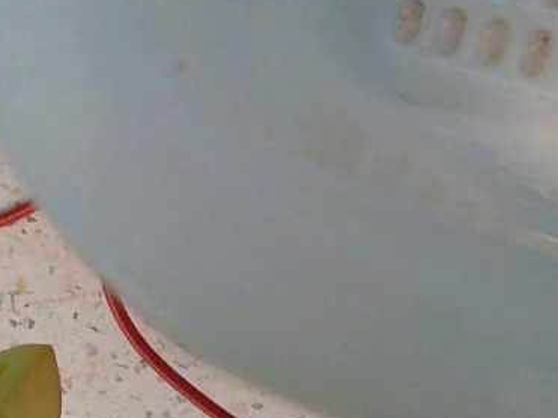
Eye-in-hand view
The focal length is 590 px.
(1) How much distance separates the camera from the point at (x=48, y=74)?
[A] 15.5 cm
[B] 30.6 cm
Solution: A
(2) How much distance separates the camera from the point at (x=98, y=155)?
[A] 10.4 cm
[B] 16.3 cm
Solution: B
(3) How much distance separates the camera from the point at (x=101, y=169)?
[A] 10.6 cm
[B] 6.9 cm
[C] 16.3 cm
[D] 25.1 cm
Solution: C
(4) How much distance separates the camera from the point at (x=20, y=357)?
[A] 8.3 cm
[B] 15.9 cm
Solution: A
(5) How much distance separates the camera from the point at (x=241, y=415)?
[A] 61.9 cm
[B] 7.3 cm
[C] 14.8 cm
[D] 30.3 cm
Solution: C
(6) How much distance separates the camera from the point at (x=197, y=406)?
[A] 14.8 cm
[B] 7.6 cm
Solution: A
(7) Determine the distance from the point at (x=101, y=169) to the point at (x=399, y=131).
[A] 8.2 cm
[B] 17.7 cm
[C] 38.5 cm
Solution: A
(8) Quick one: depth of the point at (x=399, y=131)?
[A] 27.5 cm
[B] 14.0 cm
[C] 7.1 cm
Solution: B
